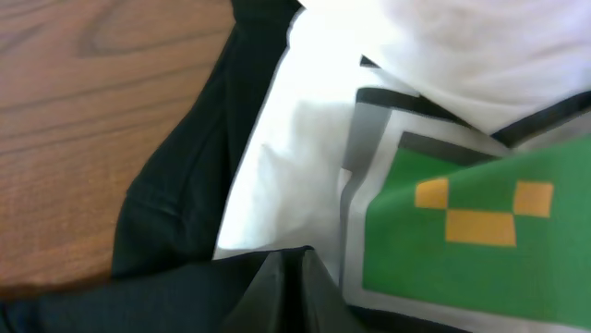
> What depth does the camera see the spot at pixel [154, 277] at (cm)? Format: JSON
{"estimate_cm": 12.6}
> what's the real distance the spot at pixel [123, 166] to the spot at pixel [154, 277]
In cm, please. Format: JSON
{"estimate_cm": 6.7}
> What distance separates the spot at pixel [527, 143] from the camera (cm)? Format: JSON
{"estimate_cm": 8.7}
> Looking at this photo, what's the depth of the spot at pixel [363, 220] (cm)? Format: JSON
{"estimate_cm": 9.5}
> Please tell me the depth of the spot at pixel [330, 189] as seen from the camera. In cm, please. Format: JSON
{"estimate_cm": 11.1}
